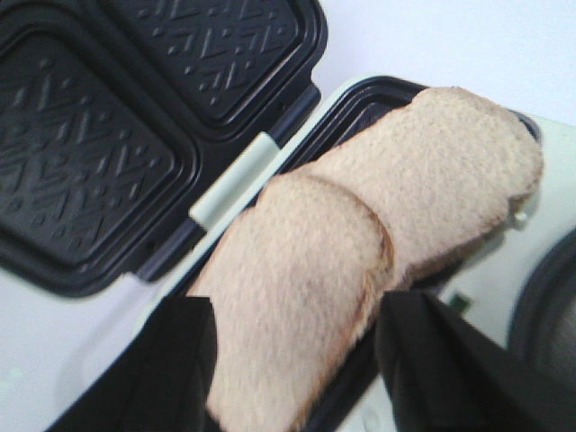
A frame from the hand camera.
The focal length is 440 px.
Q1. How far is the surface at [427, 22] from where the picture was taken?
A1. 40.8 centimeters

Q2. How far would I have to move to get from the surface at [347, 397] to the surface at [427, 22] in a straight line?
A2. 33.9 centimeters

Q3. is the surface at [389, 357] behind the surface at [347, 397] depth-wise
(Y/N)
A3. N

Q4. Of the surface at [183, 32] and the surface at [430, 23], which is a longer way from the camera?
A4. the surface at [430, 23]

